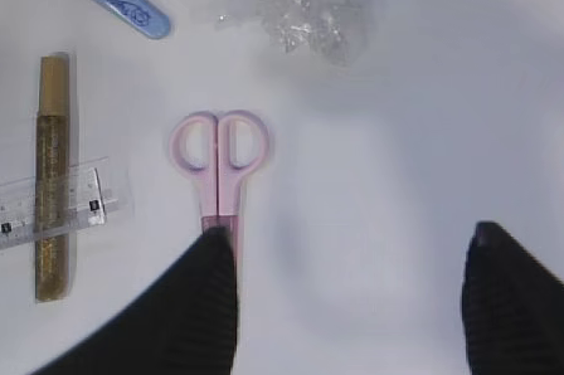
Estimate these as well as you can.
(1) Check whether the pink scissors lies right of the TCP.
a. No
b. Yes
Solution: a
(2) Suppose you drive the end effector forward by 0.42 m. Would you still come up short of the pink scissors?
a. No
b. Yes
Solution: a
